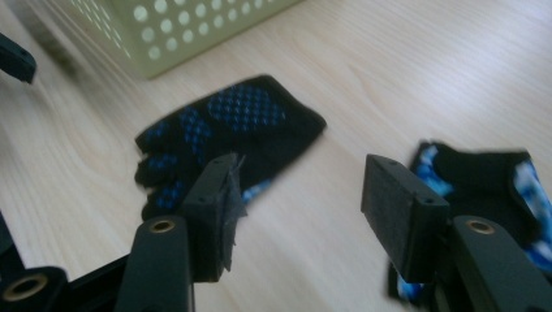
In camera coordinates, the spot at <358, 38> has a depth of 26.6cm.
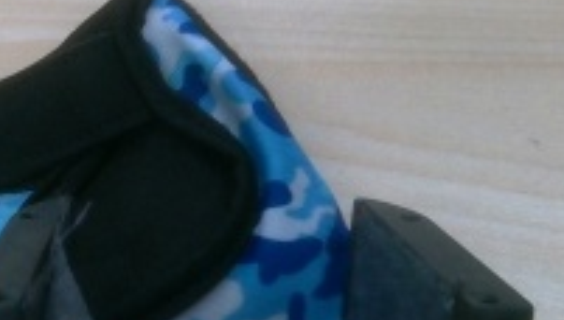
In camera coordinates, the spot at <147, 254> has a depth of 9.5cm.
